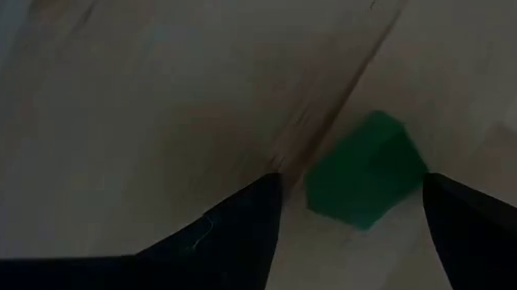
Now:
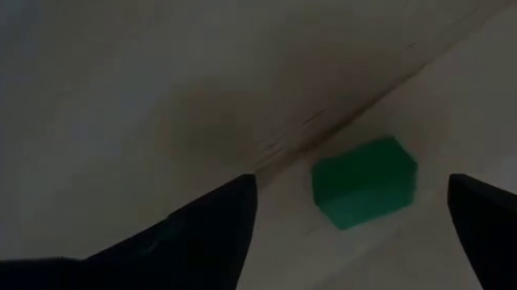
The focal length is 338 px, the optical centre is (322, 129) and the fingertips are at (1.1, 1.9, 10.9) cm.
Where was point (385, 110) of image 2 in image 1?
[373, 80]
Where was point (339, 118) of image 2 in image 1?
[335, 99]
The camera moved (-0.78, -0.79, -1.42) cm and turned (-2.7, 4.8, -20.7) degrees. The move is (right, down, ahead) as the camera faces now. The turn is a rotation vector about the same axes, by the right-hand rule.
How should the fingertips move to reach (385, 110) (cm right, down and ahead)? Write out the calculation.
In image 1: (373, 80)
Lens distortion: small
Corrected for the turn = (373, 80) rotated by (2.7, -4.8, 20.7) degrees = (362, 81)
Disparity in y = 81 - 110 = -29 px
Pixels from centre = 81 - 129 = -48 px
Depth = (focal length * move down - pixels from centre * move ahead) / disparity = (338 * (-0.79) - (-48) * (-1.42)) / (-29) = (-267.02 - 68.16) / (-29) = -335.18 / (-29) = 11.6 cm
Right of the camera = (x - centre x) * depth / focal length = (385 - 322) * 11.6 / 338 = 2.2 cm
Down from the camera = (y - centre y) * depth / focal length = (110 - 129) * 11.6 / 338 = -0.7 cm
Offset = (right, down, depth) - fingertips = (2.2, -0.7, 11.6) - (1.1, 1.9, 10.9) = (1.1, -2.6, 0.7) cm
Would the fingertips close on that exact spot? no
